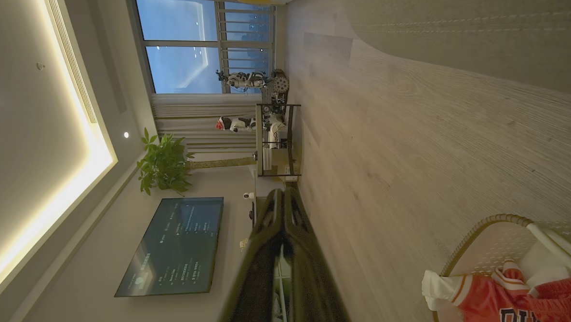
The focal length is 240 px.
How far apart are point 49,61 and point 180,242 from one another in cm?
248.7

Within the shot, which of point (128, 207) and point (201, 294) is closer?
point (201, 294)

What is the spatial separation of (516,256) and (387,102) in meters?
0.619

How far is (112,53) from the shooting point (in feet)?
11.162

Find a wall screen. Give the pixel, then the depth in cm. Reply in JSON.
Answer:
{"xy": [175, 244], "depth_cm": 239.1}

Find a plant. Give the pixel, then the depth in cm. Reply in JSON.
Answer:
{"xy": [163, 164], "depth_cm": 340.2}

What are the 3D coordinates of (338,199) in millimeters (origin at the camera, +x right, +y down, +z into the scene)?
(320, 229, 1455)

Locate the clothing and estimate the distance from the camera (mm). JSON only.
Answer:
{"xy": [513, 297], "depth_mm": 375}

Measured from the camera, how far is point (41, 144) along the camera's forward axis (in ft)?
8.096

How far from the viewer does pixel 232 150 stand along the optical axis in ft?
13.230

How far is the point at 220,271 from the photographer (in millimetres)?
2158

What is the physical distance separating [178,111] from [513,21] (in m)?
4.212

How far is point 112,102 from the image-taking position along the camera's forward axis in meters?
3.475

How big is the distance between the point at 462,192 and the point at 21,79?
3588 millimetres

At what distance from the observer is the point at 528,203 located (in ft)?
1.421

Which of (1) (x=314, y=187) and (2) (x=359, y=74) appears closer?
(2) (x=359, y=74)

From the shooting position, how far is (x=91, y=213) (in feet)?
9.666

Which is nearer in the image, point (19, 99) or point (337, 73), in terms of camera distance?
point (337, 73)

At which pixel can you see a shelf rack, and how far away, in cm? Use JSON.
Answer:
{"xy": [276, 138], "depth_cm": 310.2}

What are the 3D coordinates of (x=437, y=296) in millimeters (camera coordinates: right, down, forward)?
(283, 252, 450)

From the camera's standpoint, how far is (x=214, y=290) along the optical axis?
2.031 m
